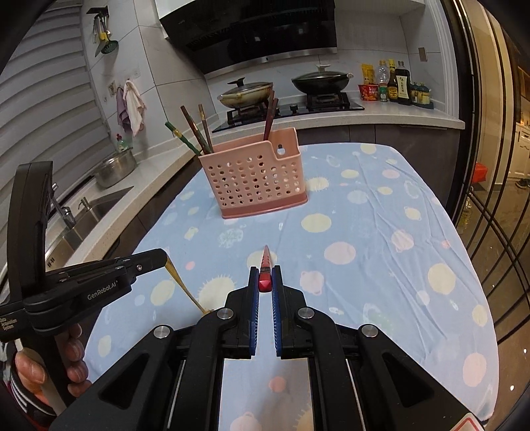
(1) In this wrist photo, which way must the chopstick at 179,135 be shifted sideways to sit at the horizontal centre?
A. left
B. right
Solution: B
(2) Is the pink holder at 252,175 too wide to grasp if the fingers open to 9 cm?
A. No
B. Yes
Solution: B
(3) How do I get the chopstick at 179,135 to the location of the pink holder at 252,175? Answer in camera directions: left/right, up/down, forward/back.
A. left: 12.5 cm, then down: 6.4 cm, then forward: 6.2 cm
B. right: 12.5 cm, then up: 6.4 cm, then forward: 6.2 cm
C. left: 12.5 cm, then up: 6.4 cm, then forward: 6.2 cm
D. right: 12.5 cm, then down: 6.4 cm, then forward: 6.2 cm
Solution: D
